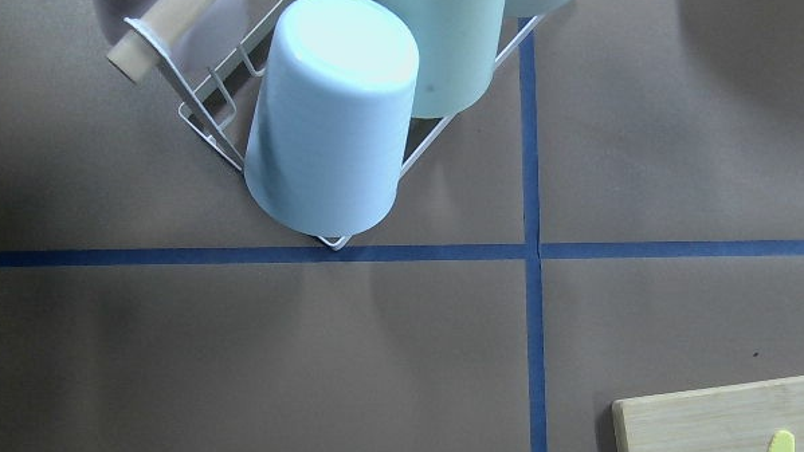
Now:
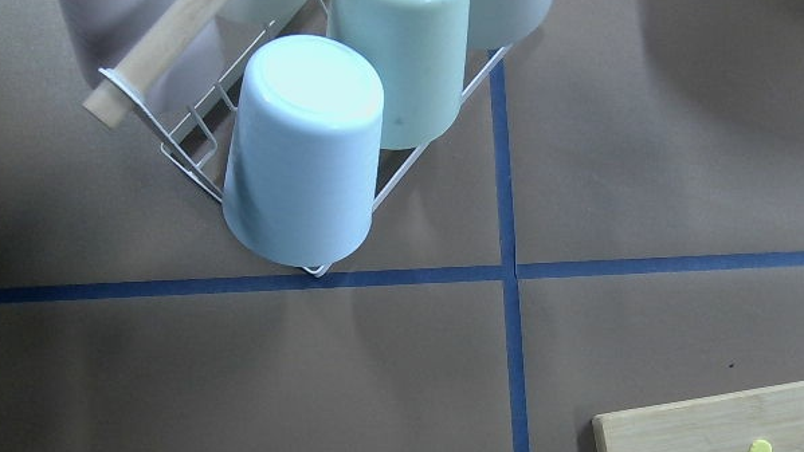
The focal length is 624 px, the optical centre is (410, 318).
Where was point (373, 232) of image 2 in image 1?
[396, 205]
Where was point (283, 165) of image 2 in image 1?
[312, 128]
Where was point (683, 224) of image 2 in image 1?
[713, 208]
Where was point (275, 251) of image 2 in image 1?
[298, 219]
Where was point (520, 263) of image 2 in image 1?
[543, 242]
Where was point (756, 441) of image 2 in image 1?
[778, 432]
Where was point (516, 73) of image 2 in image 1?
[546, 45]
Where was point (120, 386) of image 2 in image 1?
[131, 355]
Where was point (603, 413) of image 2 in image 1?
[623, 399]
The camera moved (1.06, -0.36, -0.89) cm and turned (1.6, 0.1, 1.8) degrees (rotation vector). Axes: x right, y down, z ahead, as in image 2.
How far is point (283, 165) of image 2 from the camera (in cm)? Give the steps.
Same point in image 1: (312, 128)
Lens distortion: small
With the camera's turn undone = (312, 128) rotated by (-1.6, -0.1, -1.8) degrees = (306, 150)
Shift in x = 306 − 283 = 23 px
Pixels from centre = 306 − 410 = -104 px
Depth = (focal length × move right − pixels from centre × move ahead) ÷ shift = (624 × 1.06 − (-104) × (-0.89)) ÷ 23 = (661.44 − 92.56) ÷ 23 = 568.88 ÷ 23 = 24.7 cm
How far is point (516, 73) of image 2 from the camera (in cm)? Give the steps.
Same point in image 1: (546, 45)
Lens distortion: small
With the camera's turn undone = (546, 45) rotated by (-1.6, -0.1, -1.8) degrees = (535, 62)
Shift in x = 535 − 516 = 19 px
Pixels from centre = 535 − 410 = 125 px
Depth = (focal length × move right − pixels from centre × move ahead) ÷ shift = (624 × 1.06 − 125 × (-0.89)) ÷ 19 = (661.44 − (-111.25)) ÷ 19 = 772.69 ÷ 19 = 40.7 cm
